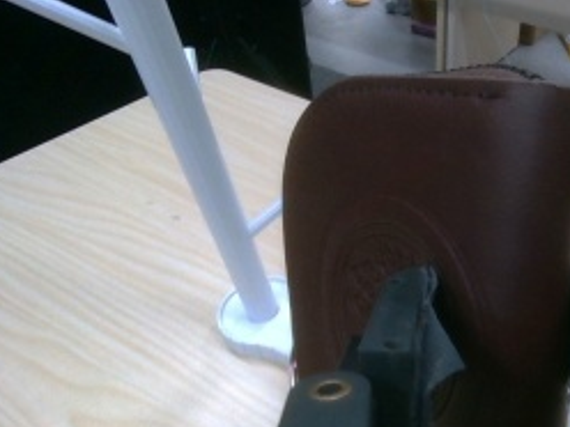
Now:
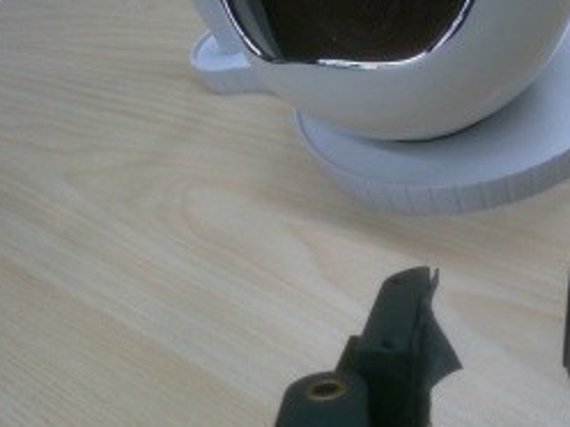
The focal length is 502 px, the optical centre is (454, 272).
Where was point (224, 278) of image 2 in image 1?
out of view
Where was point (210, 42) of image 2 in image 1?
[235, 300]
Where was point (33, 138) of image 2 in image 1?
[38, 357]
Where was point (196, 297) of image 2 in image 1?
out of view
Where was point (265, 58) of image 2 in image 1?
out of view
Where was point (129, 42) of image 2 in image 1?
[150, 256]
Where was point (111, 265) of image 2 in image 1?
out of view
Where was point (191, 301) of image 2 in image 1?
out of view
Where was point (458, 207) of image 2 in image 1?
out of view
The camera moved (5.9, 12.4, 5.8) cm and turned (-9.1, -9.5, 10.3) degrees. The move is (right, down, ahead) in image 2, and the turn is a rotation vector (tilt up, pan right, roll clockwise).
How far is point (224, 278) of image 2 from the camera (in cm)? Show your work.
In image 1: out of view, so can't triangulate
Depth ≈ 21.2 cm
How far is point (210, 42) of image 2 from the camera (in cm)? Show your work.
In image 1: (235, 300)
Lens distortion: small
Corrected for the turn = (235, 300) rotated by (9.1, 9.5, -10.3) degrees = (329, 250)
Parallax in y = 250 - 42 = 208 px
Pixels from centre = 250 - 272 = -22 px
Depth = (focal length × move down - pixels from centre × move ahead) / parallax = (502 × 12.4 - (-22) × 5.8) / 208 = (6224.8 - (-127.6)) / 208 = 6352.4 / 208 = 30.5 cm
